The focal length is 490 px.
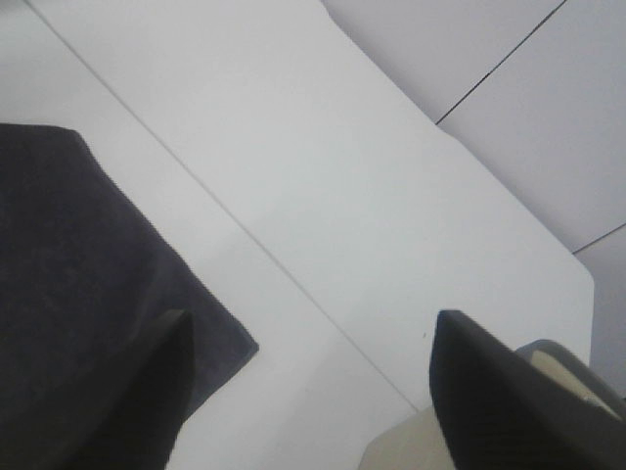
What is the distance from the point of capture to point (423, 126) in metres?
0.91

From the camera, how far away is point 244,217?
0.57 m

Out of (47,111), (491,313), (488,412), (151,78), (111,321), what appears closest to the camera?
(488,412)

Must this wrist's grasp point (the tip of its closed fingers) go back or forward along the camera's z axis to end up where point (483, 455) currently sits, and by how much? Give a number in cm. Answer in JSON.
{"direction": "back", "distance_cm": 2.8}

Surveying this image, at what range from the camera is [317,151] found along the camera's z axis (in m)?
0.71

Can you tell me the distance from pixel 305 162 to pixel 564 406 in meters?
0.62

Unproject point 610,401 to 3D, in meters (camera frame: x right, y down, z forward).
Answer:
(0.222, 0.137, 0.369)

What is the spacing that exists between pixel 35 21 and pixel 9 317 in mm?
351

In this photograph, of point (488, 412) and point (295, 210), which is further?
point (295, 210)

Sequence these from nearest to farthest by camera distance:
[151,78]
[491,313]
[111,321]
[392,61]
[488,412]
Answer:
[488,412] < [111,321] < [151,78] < [491,313] < [392,61]

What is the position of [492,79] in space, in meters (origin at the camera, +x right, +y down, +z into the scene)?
(0.284, -0.219, 0.782)

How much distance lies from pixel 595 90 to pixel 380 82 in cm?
35.0

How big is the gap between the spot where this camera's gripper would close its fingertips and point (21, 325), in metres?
0.35

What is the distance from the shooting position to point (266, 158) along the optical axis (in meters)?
0.64

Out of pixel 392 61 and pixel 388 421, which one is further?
pixel 392 61

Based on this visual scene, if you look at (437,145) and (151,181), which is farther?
(437,145)

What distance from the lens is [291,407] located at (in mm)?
477

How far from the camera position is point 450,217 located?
0.80m

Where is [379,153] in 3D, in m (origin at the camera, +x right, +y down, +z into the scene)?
(0.106, -0.105, 0.792)

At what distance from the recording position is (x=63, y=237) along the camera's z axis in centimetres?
44.0

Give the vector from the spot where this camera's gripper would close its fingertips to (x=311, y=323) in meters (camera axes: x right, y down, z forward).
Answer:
(-0.002, 0.086, 0.423)

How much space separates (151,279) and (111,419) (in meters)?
0.41

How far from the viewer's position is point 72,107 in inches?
20.44

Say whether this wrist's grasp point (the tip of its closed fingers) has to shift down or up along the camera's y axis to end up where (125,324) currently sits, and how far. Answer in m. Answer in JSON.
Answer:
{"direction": "down", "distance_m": 0.061}

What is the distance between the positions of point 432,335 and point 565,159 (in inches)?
15.34

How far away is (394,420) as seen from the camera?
1.760 ft

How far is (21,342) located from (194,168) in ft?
0.84
